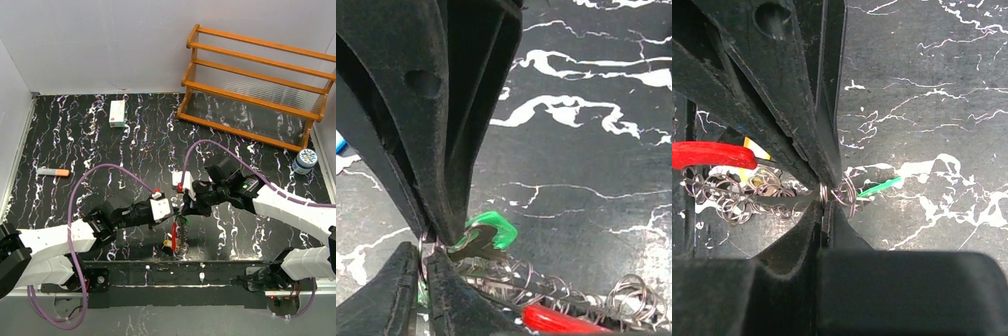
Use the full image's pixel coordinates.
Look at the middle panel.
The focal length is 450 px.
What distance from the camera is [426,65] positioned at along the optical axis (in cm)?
9.0

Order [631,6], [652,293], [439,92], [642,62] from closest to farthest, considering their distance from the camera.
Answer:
[439,92] < [652,293] < [642,62] < [631,6]

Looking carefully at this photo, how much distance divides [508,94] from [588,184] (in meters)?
0.084

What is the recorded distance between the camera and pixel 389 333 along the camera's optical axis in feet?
0.233

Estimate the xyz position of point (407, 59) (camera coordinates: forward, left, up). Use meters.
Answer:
(0.088, 0.019, 0.021)

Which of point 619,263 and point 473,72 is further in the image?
point 619,263

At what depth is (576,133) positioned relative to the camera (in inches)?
11.45

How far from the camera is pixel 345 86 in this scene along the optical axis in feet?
0.328

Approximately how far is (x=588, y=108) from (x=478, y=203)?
94mm

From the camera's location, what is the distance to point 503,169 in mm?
282

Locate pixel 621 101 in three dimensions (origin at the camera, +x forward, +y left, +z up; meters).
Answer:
(0.300, -0.072, 0.041)

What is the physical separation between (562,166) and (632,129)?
0.158 feet

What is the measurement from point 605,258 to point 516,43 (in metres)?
0.145

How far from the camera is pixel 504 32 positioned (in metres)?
0.143

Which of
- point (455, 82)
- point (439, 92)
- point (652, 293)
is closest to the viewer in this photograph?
point (439, 92)

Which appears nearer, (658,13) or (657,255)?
(657,255)

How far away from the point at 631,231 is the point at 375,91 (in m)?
0.186

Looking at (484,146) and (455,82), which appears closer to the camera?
(455,82)

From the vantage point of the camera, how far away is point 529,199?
0.271m

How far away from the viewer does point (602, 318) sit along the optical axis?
0.234m

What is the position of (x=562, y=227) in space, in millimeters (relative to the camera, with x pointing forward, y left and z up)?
(261, -32, -34)

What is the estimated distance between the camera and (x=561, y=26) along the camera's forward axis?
33.6 cm
